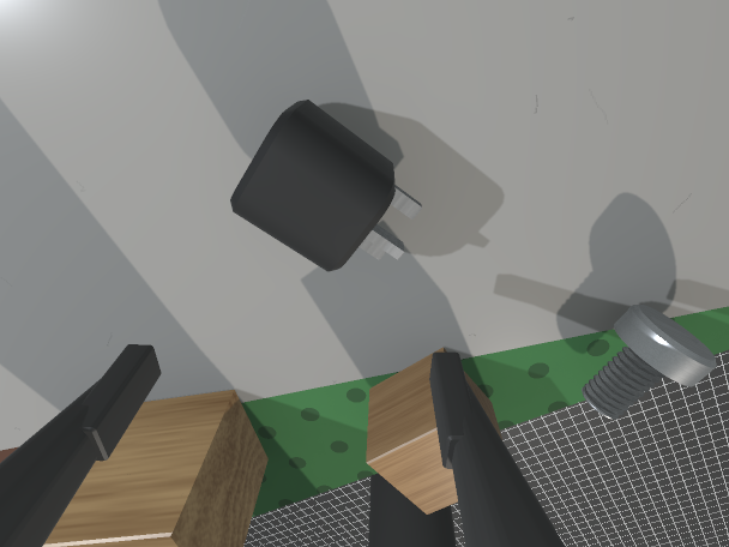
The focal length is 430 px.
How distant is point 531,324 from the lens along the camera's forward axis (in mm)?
205

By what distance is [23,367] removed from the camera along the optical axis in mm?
233

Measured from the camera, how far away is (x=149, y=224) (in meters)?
0.189

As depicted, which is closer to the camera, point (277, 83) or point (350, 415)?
point (277, 83)

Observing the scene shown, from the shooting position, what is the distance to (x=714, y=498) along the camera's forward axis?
169.8cm

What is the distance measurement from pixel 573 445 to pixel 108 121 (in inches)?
71.50

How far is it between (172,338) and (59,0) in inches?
5.71

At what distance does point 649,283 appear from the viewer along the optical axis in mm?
191

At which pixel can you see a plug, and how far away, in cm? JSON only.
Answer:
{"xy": [321, 190], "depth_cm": 13.2}

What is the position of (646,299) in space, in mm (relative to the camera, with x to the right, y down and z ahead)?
(131, 12, 195)

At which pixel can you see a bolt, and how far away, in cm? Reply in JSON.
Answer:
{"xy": [652, 349], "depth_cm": 17.0}

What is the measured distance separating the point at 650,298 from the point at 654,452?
1.818m

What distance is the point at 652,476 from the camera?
1651 mm

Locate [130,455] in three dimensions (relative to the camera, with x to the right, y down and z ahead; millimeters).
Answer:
(-113, 88, 206)

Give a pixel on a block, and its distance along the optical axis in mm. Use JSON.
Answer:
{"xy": [413, 437], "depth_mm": 181}

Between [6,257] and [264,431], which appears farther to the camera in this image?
[264,431]

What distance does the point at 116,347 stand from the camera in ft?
0.733

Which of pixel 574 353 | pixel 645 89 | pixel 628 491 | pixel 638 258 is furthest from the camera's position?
pixel 628 491

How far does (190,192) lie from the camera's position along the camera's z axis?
0.593 ft

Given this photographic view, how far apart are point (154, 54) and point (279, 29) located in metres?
0.047
